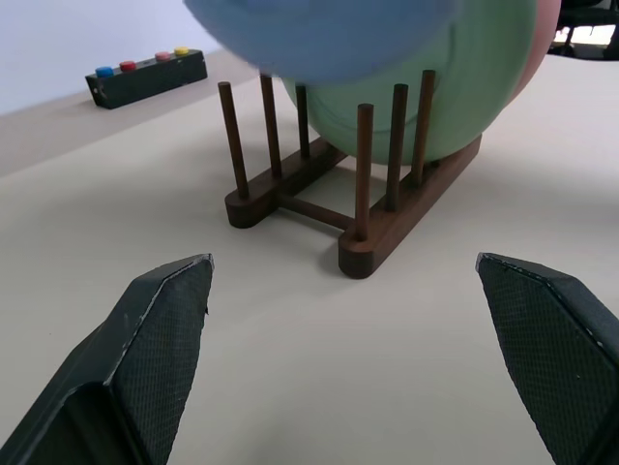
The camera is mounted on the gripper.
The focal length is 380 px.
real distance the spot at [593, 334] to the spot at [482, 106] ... 207mm
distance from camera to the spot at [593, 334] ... 61mm
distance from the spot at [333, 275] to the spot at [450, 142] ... 124mm
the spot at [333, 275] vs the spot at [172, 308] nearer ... the spot at [172, 308]
